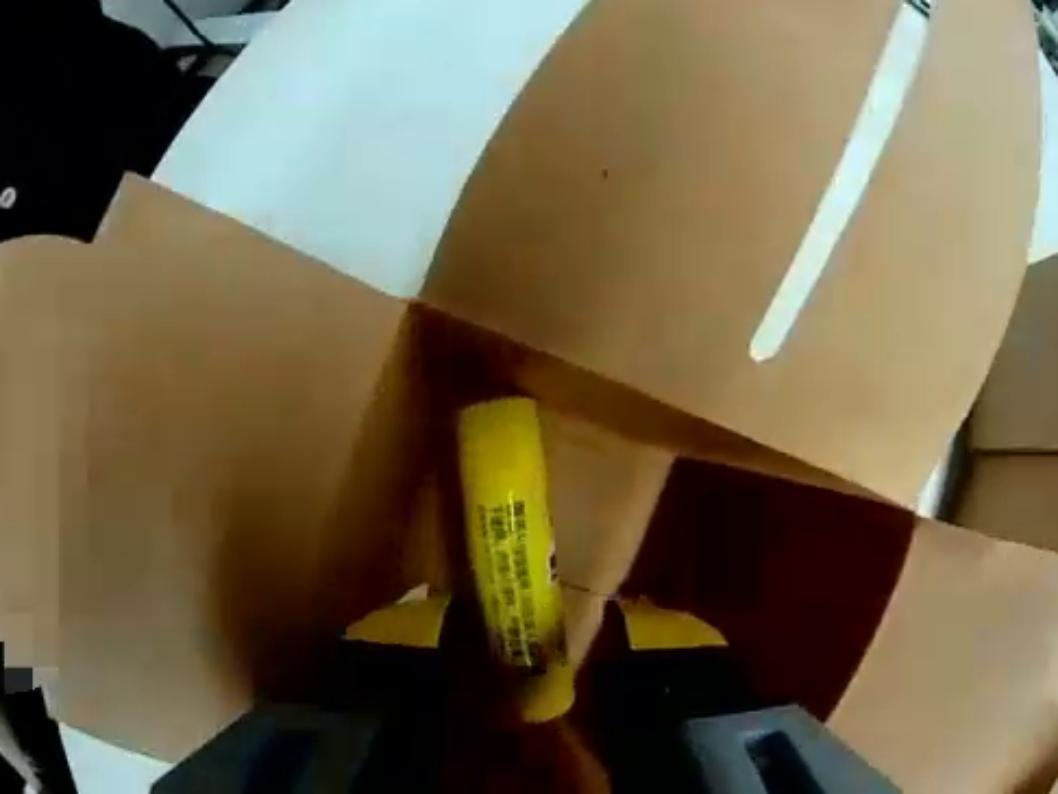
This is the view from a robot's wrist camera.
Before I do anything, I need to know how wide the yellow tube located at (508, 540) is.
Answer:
Approximately 2.2 cm.
